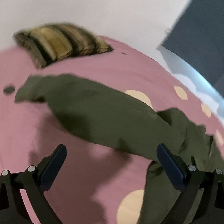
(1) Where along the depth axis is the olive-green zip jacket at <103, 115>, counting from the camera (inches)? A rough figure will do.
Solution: 9 in
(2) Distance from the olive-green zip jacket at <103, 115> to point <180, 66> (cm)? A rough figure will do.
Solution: 80 cm
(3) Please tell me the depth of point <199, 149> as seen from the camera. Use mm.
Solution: 272 mm
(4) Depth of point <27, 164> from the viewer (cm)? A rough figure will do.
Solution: 12 cm
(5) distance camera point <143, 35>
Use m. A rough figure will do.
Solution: 0.71 m
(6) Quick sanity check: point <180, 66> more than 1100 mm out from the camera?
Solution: No
